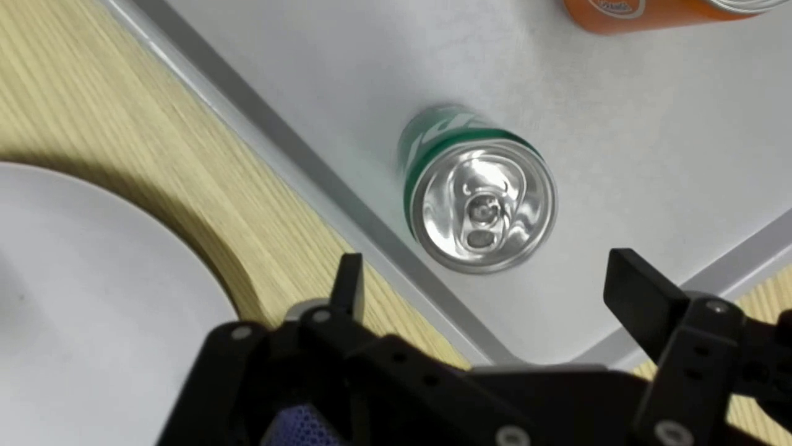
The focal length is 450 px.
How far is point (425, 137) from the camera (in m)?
0.203
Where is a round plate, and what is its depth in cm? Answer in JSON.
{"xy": [114, 299], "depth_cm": 28.9}
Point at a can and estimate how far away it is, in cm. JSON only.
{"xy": [479, 184], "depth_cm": 17.1}
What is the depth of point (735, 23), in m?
0.242
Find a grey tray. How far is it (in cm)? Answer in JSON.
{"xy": [650, 110], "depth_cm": 25.6}
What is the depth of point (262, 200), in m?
0.273
